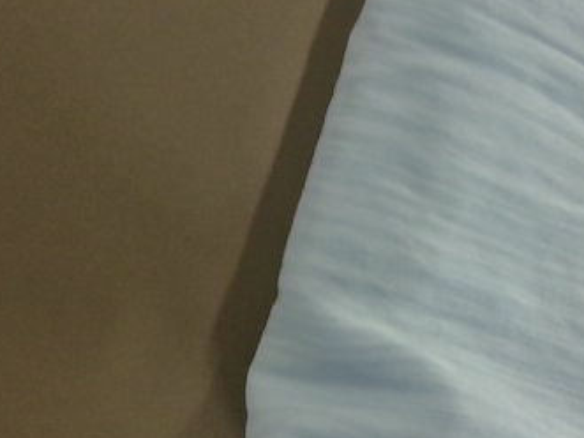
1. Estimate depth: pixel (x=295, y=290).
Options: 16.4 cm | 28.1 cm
16.4 cm
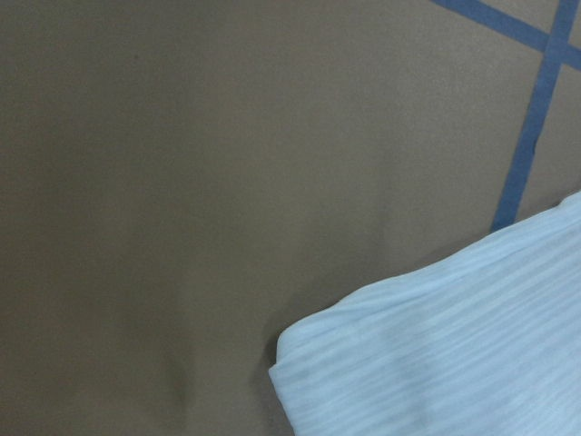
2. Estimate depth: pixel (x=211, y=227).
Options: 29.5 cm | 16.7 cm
16.7 cm
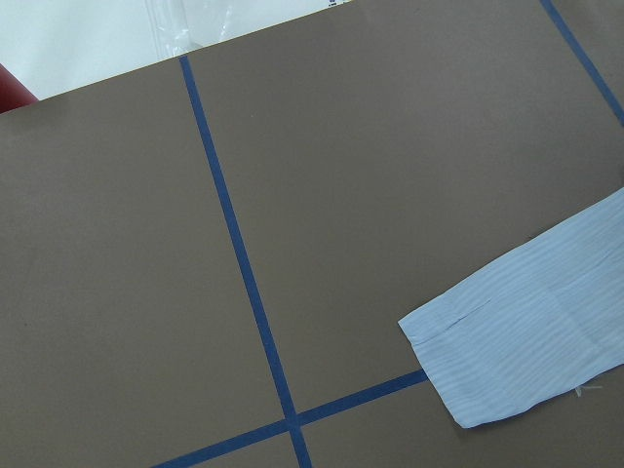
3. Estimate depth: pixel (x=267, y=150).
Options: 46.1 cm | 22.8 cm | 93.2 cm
46.1 cm
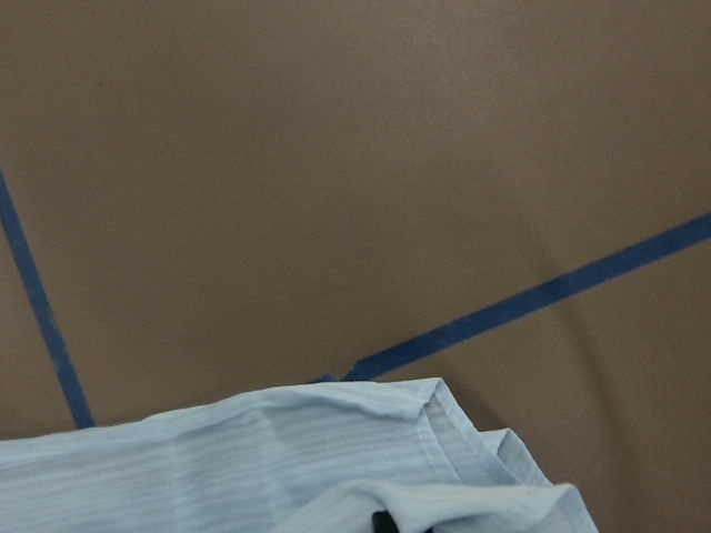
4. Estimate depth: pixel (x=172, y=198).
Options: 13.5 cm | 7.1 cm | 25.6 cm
25.6 cm
